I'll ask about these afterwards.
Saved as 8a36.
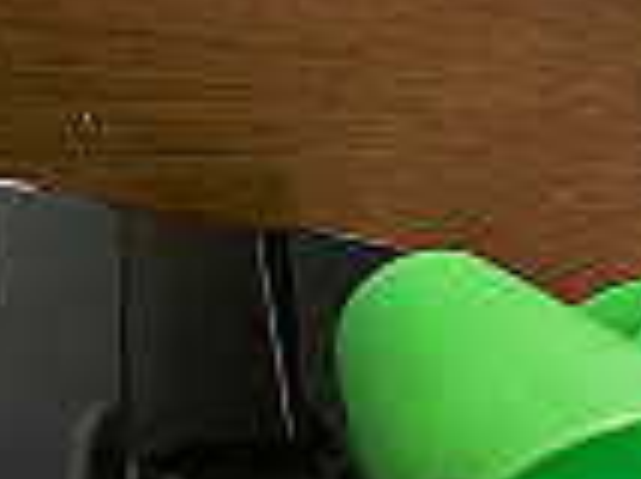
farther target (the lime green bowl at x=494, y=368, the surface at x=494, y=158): the surface at x=494, y=158
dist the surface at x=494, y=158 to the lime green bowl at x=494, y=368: 49.1 inches
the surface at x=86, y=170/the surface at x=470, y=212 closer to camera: the surface at x=86, y=170
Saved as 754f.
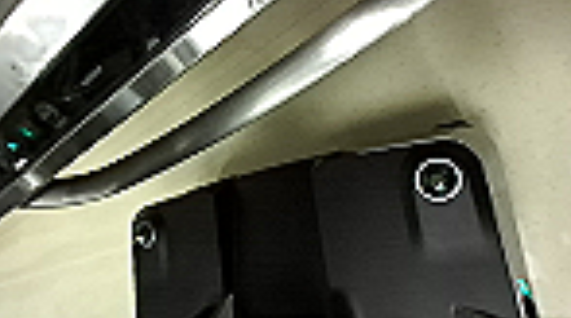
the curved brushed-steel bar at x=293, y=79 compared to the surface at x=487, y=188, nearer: the curved brushed-steel bar at x=293, y=79
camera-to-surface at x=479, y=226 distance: 16.2 inches
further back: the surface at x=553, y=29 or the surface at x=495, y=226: the surface at x=553, y=29
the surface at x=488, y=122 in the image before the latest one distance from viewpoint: 52.6 inches
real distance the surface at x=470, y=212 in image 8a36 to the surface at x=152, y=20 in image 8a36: 30.1 inches
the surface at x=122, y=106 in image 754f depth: 8.8 inches
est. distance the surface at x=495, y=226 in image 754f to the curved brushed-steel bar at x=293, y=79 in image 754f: 12.9 inches
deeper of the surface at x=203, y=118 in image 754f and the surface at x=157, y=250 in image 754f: the surface at x=157, y=250 in image 754f
